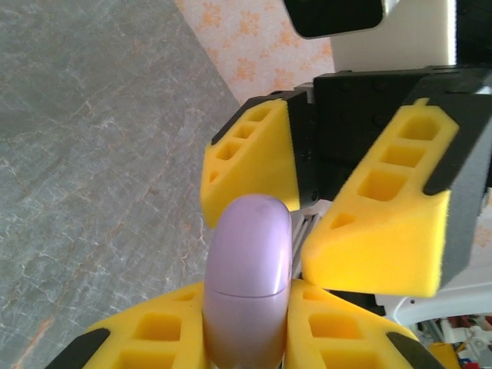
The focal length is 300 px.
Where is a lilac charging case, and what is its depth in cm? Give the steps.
Pixel: (250, 254)
Edges: (204, 279), (289, 284)
Span in the image = √((289 - 204)² + (284 - 279)²) = 85 px
True span ≈ 1.9 cm
Distance = focal length × true span / span in the image = 300 × 1.9 / 85 = 6.7 cm
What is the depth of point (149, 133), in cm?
41.9
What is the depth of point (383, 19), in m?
0.115
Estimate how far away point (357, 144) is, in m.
0.143
